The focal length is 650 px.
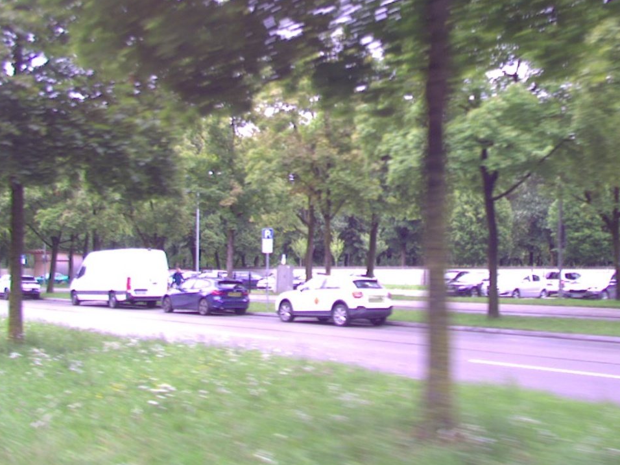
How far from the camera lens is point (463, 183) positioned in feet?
75.6

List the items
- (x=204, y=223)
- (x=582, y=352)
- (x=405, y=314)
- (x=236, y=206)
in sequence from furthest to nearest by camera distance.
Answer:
(x=204, y=223) > (x=236, y=206) > (x=405, y=314) > (x=582, y=352)

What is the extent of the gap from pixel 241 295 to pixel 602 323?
13.7m

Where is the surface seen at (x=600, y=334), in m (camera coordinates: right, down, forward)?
(7.29, 2.48, 15.35)

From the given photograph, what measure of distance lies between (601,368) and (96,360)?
750cm

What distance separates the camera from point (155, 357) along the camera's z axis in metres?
9.53

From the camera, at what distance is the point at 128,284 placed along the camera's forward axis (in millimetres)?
29705

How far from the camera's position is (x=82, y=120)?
9258mm

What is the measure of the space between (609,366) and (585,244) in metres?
38.9

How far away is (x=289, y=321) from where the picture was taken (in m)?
21.0

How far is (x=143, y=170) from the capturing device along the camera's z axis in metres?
10.2

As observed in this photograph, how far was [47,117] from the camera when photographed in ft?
31.3

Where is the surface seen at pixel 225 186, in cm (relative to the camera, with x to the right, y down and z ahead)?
(-361, -196, 2949)

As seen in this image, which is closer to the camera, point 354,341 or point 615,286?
point 354,341

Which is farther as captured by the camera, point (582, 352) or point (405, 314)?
point (405, 314)

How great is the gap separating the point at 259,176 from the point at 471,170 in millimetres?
10053

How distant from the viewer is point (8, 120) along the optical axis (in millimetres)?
8978

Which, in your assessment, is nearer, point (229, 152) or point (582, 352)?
point (582, 352)

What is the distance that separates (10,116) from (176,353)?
3721 mm

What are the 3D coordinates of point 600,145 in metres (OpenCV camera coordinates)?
(8.03, -2.36, 17.03)

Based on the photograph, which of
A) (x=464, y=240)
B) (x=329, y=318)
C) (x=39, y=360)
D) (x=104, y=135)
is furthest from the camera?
(x=464, y=240)

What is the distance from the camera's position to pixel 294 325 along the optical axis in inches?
823

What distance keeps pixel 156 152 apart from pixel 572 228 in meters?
41.6
